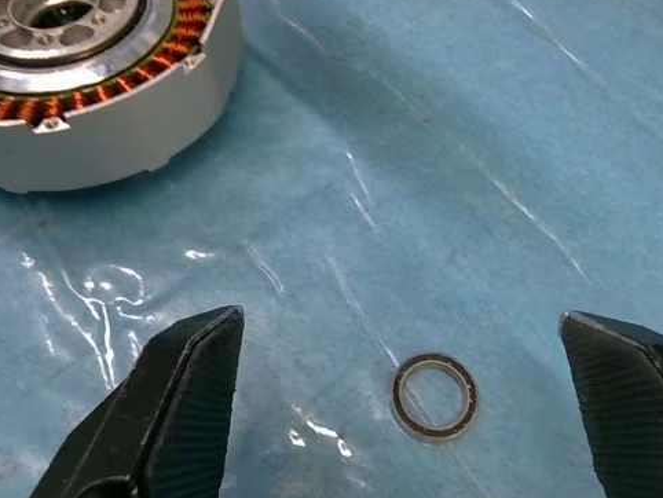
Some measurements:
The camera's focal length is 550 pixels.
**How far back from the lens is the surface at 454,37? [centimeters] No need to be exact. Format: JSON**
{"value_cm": 19}

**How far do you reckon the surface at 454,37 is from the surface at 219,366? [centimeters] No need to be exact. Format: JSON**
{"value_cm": 15}

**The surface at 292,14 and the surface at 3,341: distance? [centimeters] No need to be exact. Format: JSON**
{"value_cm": 14}

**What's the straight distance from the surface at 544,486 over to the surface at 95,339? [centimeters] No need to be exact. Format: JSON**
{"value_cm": 11}

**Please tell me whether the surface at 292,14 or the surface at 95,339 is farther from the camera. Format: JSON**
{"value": "surface at 292,14"}

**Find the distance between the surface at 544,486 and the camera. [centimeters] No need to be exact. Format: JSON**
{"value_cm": 12}

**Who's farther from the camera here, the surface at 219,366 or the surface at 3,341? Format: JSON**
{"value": "surface at 3,341"}

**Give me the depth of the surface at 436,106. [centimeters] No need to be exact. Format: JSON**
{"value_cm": 18}

